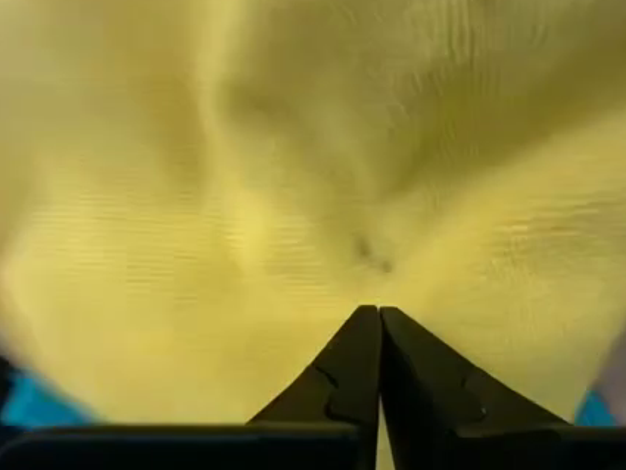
depth separation the point at 223,467 to the point at 520,419 ... 2.2 centimetres.
spatial distance the point at 566,189 to the point at 457,358 ... 5.7 centimetres.
the point at 442,355 → the point at 377,336 length ... 1.3 centimetres.
camera depth of the point at 343,332 ... 8.8 centimetres.
estimated depth of the point at 566,189 ... 10.7 centimetres.
the point at 520,419 / the point at 223,467 distance ... 4.0 centimetres.
